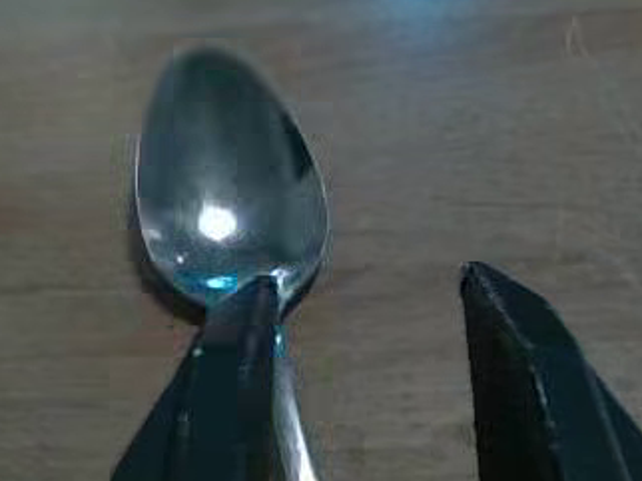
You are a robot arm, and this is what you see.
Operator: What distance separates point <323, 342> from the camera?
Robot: 6 in.
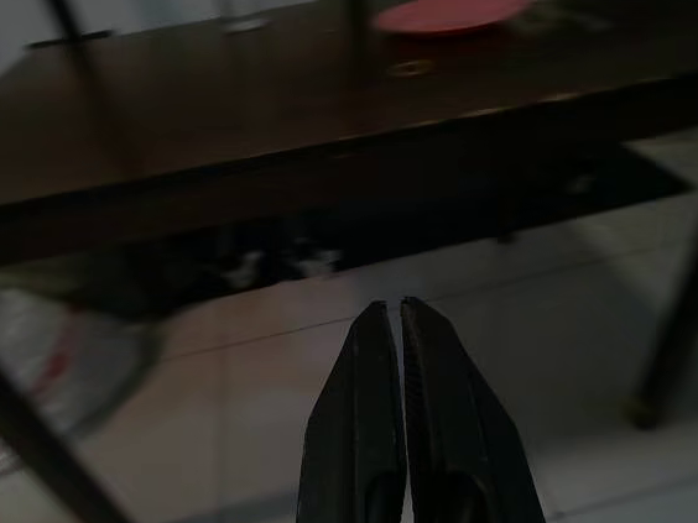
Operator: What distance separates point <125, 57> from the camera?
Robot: 32 in.
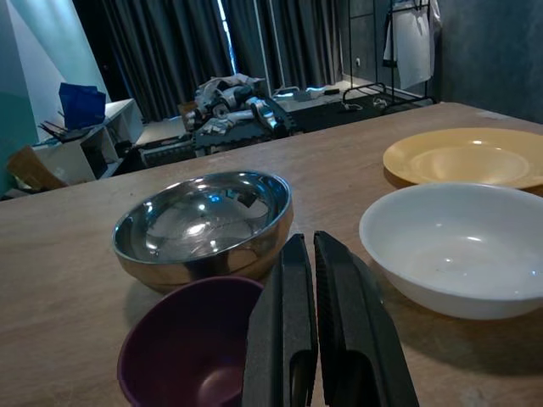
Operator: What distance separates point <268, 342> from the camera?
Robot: 3 in.
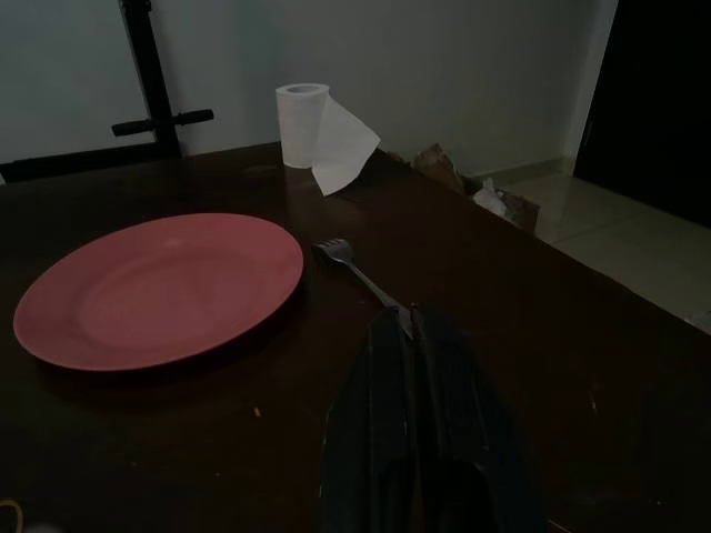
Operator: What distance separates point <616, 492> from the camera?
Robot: 8 in.
